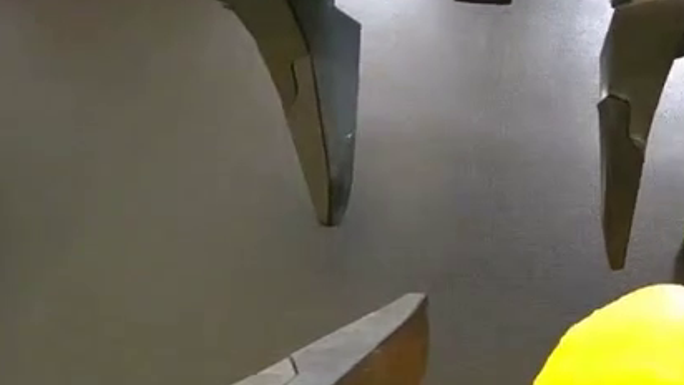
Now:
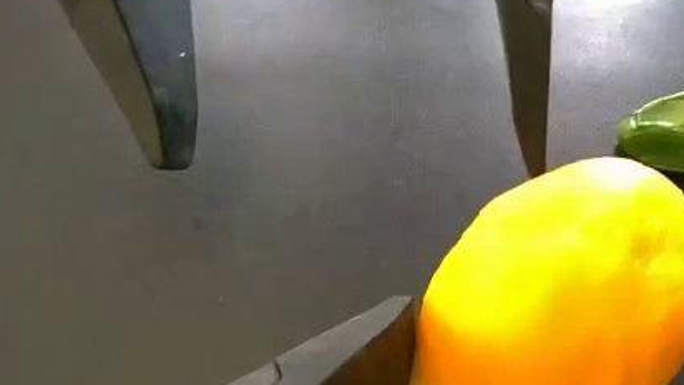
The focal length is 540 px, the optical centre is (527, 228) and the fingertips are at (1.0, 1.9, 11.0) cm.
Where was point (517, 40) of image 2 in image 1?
[614, 167]
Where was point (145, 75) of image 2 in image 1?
[327, 158]
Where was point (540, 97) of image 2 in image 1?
[627, 213]
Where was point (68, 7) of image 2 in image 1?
[286, 104]
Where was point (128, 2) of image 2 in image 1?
[326, 104]
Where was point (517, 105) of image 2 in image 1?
[607, 216]
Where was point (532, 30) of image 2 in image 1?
[628, 159]
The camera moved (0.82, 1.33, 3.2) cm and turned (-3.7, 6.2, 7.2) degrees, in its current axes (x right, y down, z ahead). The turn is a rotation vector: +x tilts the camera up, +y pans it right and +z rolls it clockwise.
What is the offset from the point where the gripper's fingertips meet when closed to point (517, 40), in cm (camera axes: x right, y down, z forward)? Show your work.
In image 1: (614, 167)
Lens distortion: small
With the camera's turn undone = (614, 167) rotated by (3.7, -6.2, -7.2) degrees = (545, 125)
Disparity in y = 125 − 40 = 85 px
Pixels from centre = 125 − 228 = -103 px
Depth = (focal length × move down − pixels from centre × move ahead) ÷ disparity = (540 × 1.33 − (-103) × 3.2) ÷ 85 = (718.2 − (-329.6)) ÷ 85 = 1047.8 ÷ 85 = 12.3 cm
Right of the camera = (x − centre x) × depth ÷ focal length = (517 − 527) × 12.3 ÷ 540 = -0.2 cm
Down from the camera = (y − centre y) × depth ÷ focal length = (40 − 228) × 12.3 ÷ 540 = -4.3 cm
From the fingertips = (right, down, depth) − fingertips = (-0.2, -4.3, 12.3) − (1.0, 1.9, 11.0) = (-1.2, -6.2, 1.3) cm
Would the fingertips close on that exact spot? no
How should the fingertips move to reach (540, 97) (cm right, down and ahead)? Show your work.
In image 1: (627, 213)
Lens distortion: small
With the camera's turn undone = (627, 213) rotated by (3.7, -6.2, -7.2) degrees = (563, 170)
Disparity in y = 170 − 97 = 73 px
Pixels from centre = 170 − 228 = -58 px
Depth = (focal length × move down − pixels from centre × move ahead) ÷ disparity = (540 × 1.33 − (-58) × 3.2) ÷ 73 = (718.2 − (-185.6)) ÷ 73 = 903.8 ÷ 73 = 12.4 cm
Right of the camera = (x − centre x) × depth ÷ focal length = (540 − 527) × 12.4 ÷ 540 = 0.3 cm
Down from the camera = (y − centre y) × depth ÷ focal length = (97 − 228) × 12.4 ÷ 540 = -3.0 cm
From the fingertips = (right, down, depth) − fingertips = (0.3, -3.0, 12.4) − (1.0, 1.9, 11.0) = (-0.7, -4.9, 1.4) cm
Would the fingertips close on that exact spot? no
